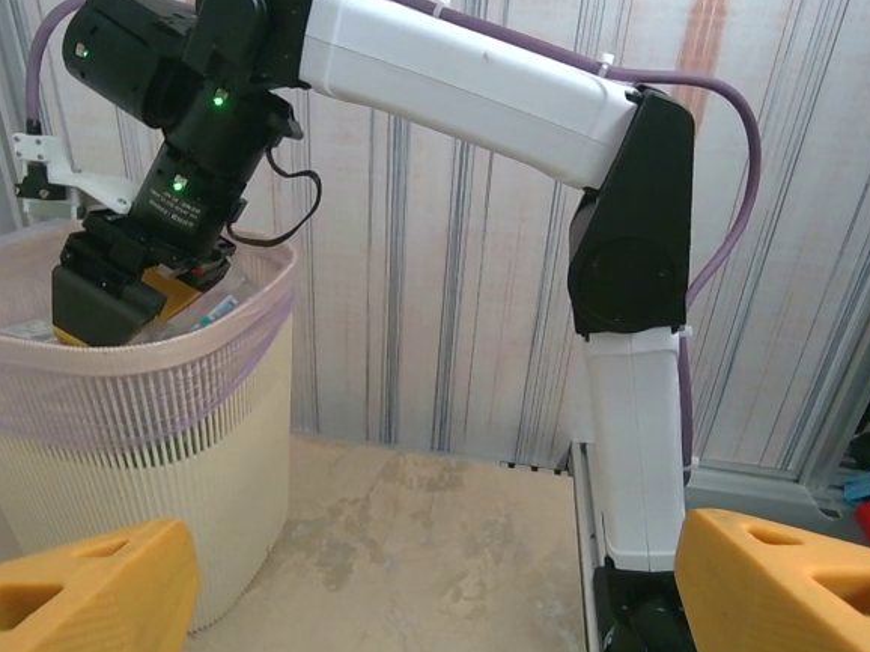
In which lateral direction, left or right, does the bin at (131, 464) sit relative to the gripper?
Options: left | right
left
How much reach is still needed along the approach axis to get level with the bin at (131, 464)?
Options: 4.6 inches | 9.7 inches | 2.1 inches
9.7 inches
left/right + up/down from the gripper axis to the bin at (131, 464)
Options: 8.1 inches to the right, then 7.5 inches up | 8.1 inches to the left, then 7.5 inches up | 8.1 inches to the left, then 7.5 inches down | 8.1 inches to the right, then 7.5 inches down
8.1 inches to the left, then 7.5 inches down
